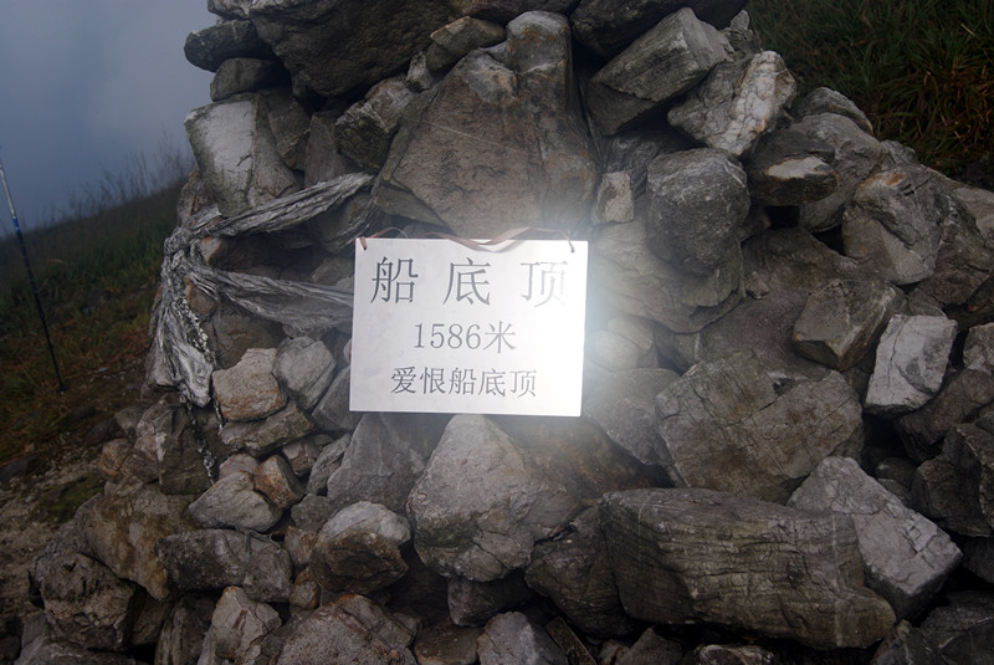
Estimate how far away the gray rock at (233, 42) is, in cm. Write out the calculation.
Edges: (184, 57), (260, 38)
True size ≈ 14.6 cm
Size in pixels = √((260 − 184)² + (57 − 38)²) = 78 px
Focal length ≈ 1440 px
Depth = focal length × true size ÷ size in pixels = 1440 × 14.6 ÷ 78 = 269.5 cm
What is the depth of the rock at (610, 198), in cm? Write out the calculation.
Edges: (613, 171), (613, 224)
True size ≈ 9.3 cm
Size in pixels = 224 − 171 = 53 px
Depth = focal length × true size ÷ size in pixels = 1440 × 9.3 ÷ 53 = 252.7 cm
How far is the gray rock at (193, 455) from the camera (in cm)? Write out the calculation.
Edges: (184, 405), (184, 494)
True size ≈ 16.4 cm
Size in pixels = 494 − 405 = 89 px
Depth = focal length × true size ÷ size in pixels = 1440 × 16.4 ÷ 89 = 265.3 cm
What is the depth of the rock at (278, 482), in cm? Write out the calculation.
Edges: (261, 461), (291, 506)
True size ≈ 10.0 cm
Size in pixels = √((291 − 261)² + (506 − 461)²) = 54 px
Depth = focal length × true size ÷ size in pixels = 1440 × 10.0 ÷ 54 = 266.7 cm
